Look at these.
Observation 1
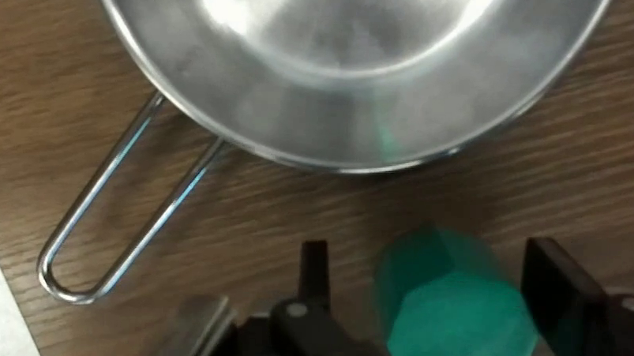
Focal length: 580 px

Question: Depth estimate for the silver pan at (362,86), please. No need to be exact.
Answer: about 17cm

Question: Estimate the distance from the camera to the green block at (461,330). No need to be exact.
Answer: about 14cm

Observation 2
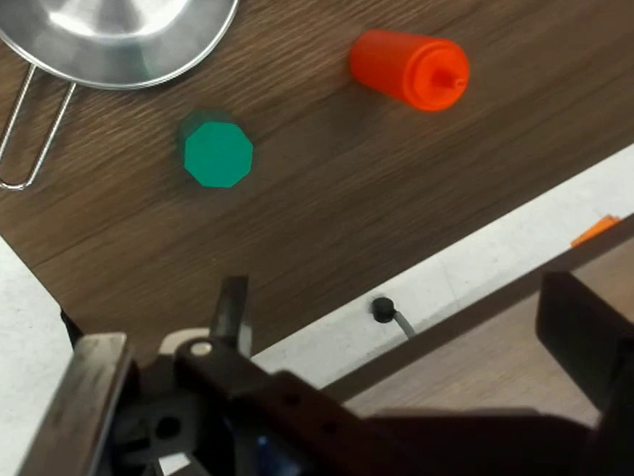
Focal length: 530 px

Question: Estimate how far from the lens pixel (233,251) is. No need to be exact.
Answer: about 36cm

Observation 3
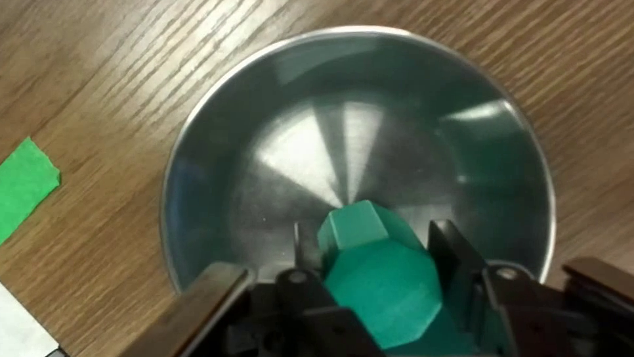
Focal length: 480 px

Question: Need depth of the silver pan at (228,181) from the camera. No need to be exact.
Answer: about 20cm

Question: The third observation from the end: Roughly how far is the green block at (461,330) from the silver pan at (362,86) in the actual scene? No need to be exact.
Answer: about 8cm

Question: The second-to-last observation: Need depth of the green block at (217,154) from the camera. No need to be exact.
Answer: about 28cm

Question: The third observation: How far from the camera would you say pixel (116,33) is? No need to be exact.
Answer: about 19cm

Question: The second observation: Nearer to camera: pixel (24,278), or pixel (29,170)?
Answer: pixel (29,170)

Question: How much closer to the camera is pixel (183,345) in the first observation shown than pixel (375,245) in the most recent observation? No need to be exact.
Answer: 4cm

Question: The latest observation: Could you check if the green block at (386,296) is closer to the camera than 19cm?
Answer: yes

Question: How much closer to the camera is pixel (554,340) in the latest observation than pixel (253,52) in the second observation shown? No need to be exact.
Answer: 22cm

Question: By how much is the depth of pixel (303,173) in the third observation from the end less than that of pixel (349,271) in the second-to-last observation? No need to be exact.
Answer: 21cm

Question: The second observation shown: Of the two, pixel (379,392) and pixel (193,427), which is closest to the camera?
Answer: pixel (193,427)

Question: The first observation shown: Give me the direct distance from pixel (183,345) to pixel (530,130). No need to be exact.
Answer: about 12cm

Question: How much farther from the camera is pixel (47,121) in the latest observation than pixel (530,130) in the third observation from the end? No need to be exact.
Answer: 3cm

